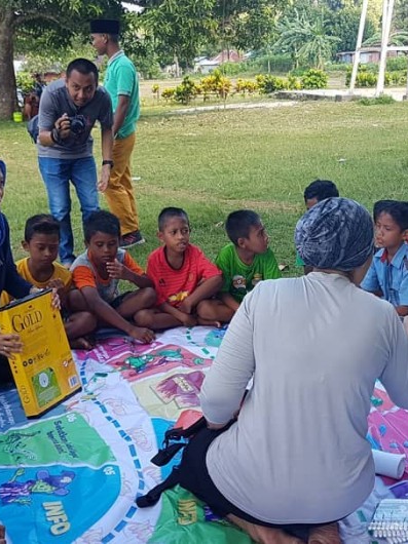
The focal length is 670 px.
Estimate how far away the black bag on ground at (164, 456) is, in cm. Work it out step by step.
Endpoints: (194, 421), (151, 507)
Actual size ≈ 38.6 cm
Apparent size = √((194 - 151)² + (507 - 421)²) = 96 px
Depth = focal length · actual size / apparent size = 670 · 38.6 / 96 = 269.4 cm
